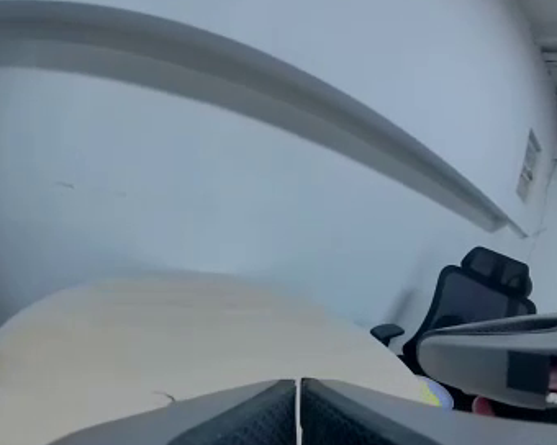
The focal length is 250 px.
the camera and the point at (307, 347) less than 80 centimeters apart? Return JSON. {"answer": true}
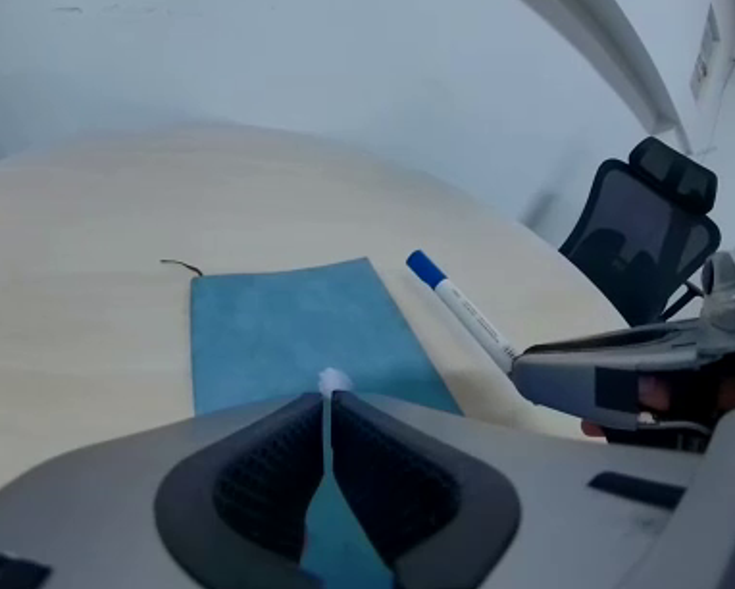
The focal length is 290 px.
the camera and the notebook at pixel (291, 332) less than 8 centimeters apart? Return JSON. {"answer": false}
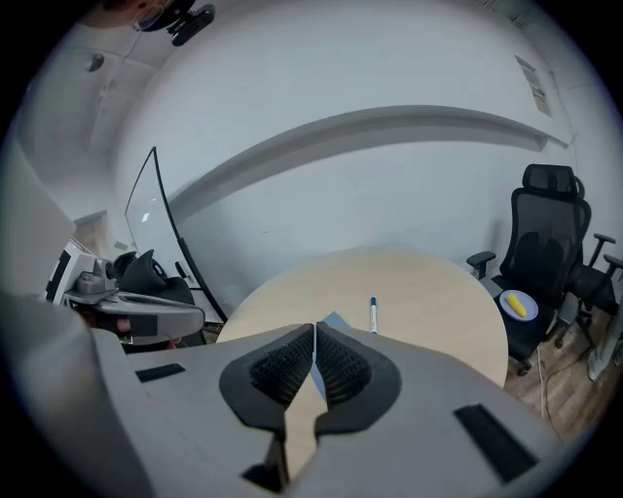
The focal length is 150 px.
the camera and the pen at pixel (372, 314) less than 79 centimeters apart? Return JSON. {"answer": true}
